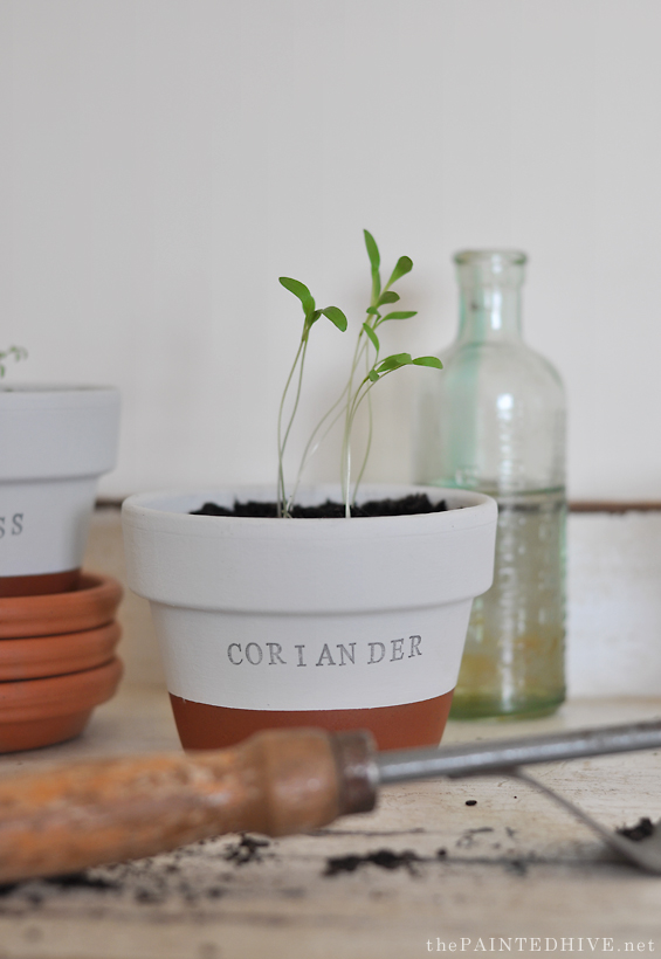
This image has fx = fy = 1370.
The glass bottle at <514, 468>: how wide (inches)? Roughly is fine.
I'd put it at 2 in.
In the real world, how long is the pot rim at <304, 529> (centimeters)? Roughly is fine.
Somewhere around 11 cm.
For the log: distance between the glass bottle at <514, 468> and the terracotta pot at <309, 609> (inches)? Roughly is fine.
Just about 6 in.
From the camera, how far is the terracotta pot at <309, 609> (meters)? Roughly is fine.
That's 0.41 m.
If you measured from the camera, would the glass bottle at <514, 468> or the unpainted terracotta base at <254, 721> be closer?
Closer: the unpainted terracotta base
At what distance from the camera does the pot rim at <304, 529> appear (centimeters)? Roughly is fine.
41 cm.
